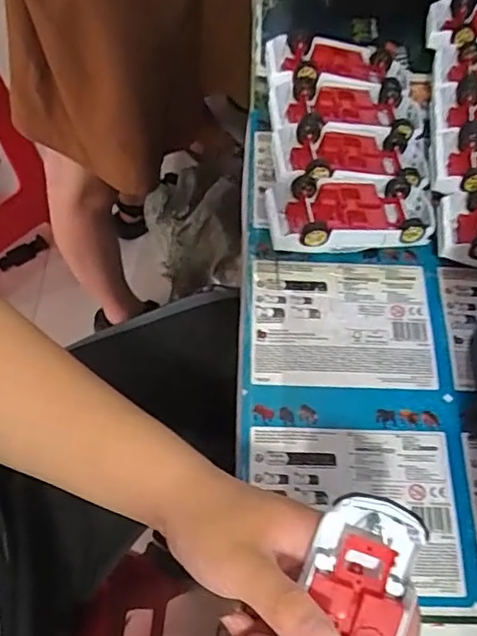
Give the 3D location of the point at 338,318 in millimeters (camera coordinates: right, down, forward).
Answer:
(75, 3, 425)

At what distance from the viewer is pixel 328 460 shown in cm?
36.5

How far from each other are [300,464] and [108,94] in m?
0.49

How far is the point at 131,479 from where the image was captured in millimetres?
312

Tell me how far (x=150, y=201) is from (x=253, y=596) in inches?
40.80

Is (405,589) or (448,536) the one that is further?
(448,536)

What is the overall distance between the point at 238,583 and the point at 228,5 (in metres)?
0.65

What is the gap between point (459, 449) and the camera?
375 millimetres

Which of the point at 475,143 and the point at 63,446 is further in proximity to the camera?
the point at 475,143

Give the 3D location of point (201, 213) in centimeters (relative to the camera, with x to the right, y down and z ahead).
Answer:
(-7.1, -19.6, 116.8)

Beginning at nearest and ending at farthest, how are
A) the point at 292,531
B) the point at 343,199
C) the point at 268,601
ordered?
the point at 268,601 → the point at 292,531 → the point at 343,199

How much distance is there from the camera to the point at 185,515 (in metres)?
0.28

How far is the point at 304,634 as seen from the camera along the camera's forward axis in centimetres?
22.4

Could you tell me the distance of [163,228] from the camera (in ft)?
3.88

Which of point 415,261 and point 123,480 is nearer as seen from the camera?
point 123,480

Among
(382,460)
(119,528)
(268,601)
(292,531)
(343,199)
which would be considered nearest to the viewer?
(268,601)

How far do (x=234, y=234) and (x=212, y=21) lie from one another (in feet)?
1.46

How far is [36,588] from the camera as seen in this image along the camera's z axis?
1.341 feet

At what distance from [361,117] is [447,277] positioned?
0.16 metres

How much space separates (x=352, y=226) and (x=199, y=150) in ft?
3.56

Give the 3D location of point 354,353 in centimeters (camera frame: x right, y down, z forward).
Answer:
(8.5, 2.8, 41.0)

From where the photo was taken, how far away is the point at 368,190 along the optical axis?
1.500ft

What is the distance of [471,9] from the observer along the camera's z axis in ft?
1.94
